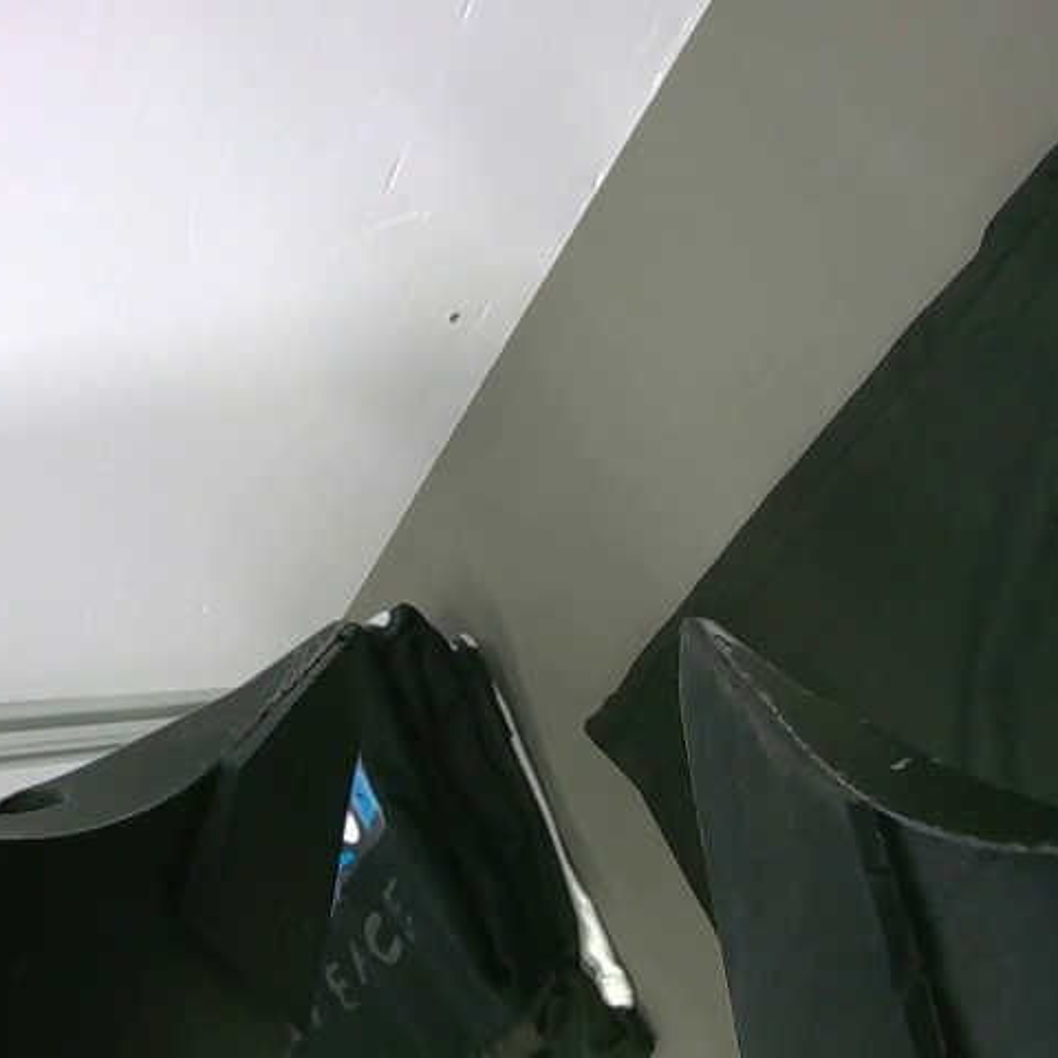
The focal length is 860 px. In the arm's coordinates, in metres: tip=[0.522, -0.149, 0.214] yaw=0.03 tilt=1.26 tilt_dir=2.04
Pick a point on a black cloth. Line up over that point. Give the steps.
Black cloth: at (975, 567)
Where the gripper would land: (1006, 653)
Error right in the picture ≈ -0.006 m
Error up in the picture ≈ 0.026 m
Picture right, in the arm's axes = (cos(yaw), sin(yaw)) = (cos(0.03), sin(0.03)) = (1.000, 0.030)
Picture up, in the arm's axes = (-sin(yaw), cos(yaw)) = (-0.030, 1.000)
Move = error right * picture right + error up * picture up = -0.006 * (1.000, 0.030) + 0.026 * (-0.030, 1.000) = (-0.007, 0.026) m
New position = tip + move = (0.522, -0.149) + (-0.007, 0.026) = (0.515, -0.123) m
Distance to move = sqrt((-0.007)^2 + 0.026^2) = 0.027 m
Lined up before the move (within 0.02 m)? 0.027 >= 0.02, so no
